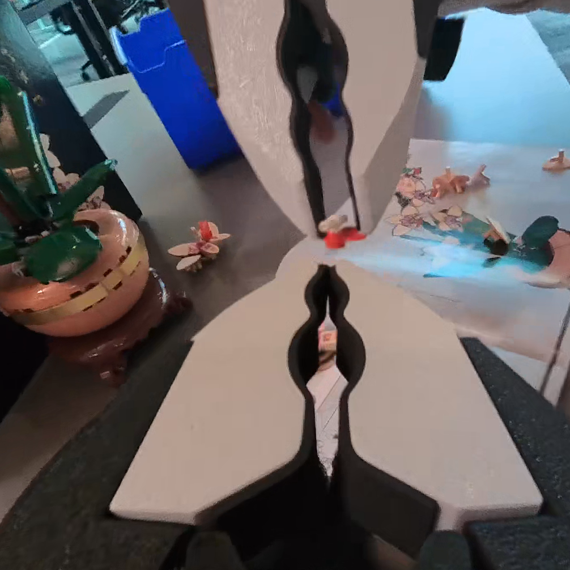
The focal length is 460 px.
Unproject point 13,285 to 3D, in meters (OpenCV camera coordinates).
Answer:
(-0.136, 0.001, 0.249)

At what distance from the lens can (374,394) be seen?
80mm

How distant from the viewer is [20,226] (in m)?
0.254

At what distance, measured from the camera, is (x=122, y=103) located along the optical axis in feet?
2.319

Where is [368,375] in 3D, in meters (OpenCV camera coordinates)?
(0.016, 0.017, 0.084)

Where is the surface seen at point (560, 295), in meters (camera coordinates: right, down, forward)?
(0.144, 0.006, 0.223)

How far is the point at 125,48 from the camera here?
54.5 centimetres

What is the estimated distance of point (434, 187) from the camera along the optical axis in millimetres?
329

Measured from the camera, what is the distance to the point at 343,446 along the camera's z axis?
7.6 cm

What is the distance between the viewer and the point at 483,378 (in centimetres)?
8.1

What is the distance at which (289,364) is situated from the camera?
0.089 metres

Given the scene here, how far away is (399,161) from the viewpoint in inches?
5.72
